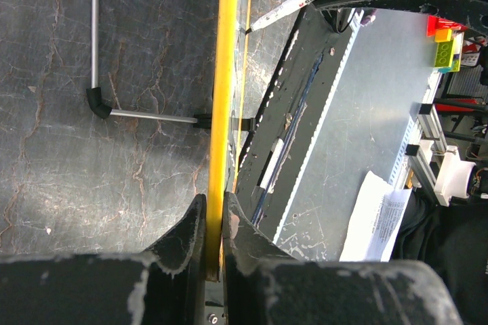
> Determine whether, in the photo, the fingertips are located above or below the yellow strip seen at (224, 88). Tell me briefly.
The fingertips appear below the yellow strip seen at (224, 88) in the photo.
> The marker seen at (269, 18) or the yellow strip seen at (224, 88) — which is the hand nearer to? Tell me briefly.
Should be the yellow strip.
